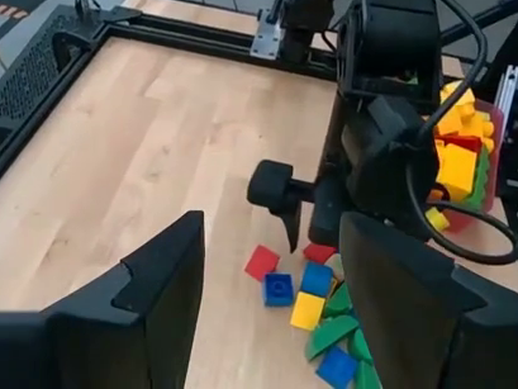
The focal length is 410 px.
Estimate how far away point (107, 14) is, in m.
0.830
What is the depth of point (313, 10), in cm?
68.6
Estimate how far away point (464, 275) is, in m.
0.069
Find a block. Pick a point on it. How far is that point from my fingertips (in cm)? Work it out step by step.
Where the fingertips would meet: pixel (273, 237), depth: about 11.0 cm
Block: pixel (309, 304), depth: about 46.6 cm
Forward = object depth - fingertip depth = 46.6 - 11.0 = 35.6 cm
Right of the fingertips: about 7.5 cm
Down from the fingertips: about 14.0 cm
Straight-line distance = sqrt(forward^2 + right^2 + down^2) = sqrt(35.6^2 + 7.5^2 + 14.0^2) = 39.0 cm
